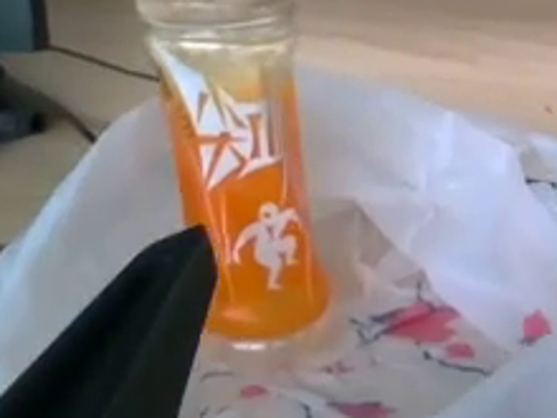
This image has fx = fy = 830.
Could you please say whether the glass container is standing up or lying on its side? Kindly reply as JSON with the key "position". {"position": "standing up"}
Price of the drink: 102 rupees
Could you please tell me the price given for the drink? 102 rupees
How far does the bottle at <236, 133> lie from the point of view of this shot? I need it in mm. Looks like 370mm.
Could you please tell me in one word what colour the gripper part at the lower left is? Black
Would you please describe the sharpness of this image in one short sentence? The image is somewhat soft and blurry.
